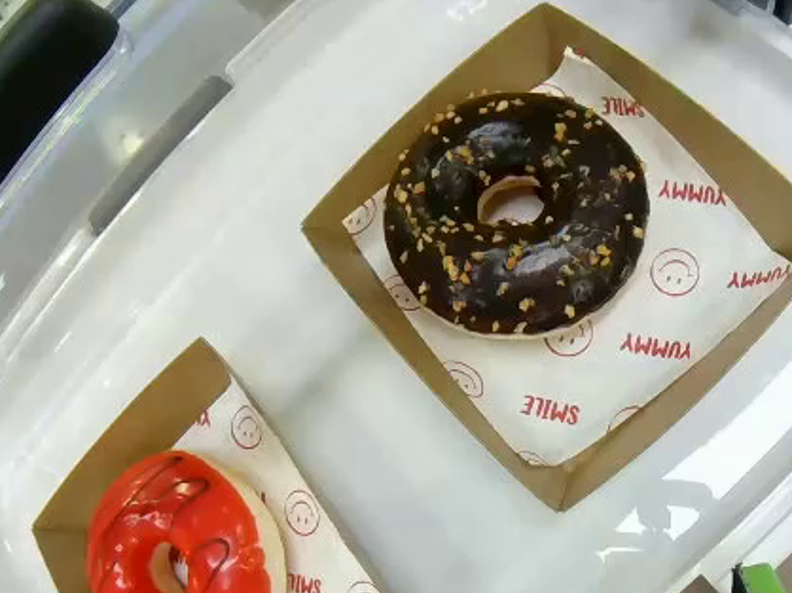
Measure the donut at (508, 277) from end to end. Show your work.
Real size ≈ 9.0 cm
Edges: (385, 214), (647, 214)
Size in pixels = 647 - 385 = 262 px
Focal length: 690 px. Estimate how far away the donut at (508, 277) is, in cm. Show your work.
Distance from the camera = focal length × real size / size in pixels = 690 × 9.0 / 262 = 23.7 cm
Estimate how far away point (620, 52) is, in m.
0.233
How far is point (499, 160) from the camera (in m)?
0.231
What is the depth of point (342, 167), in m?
0.278
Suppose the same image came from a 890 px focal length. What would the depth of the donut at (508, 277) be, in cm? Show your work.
Distance from the camera = focal length × real size / size in pixels = 890 × 9.0 / 262 = 30.6 cm
